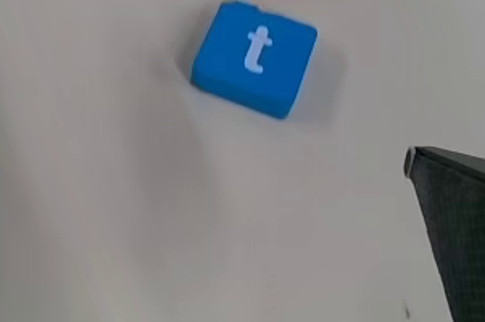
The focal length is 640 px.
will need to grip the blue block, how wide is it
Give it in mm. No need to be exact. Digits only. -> 31
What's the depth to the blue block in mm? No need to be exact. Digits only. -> 187
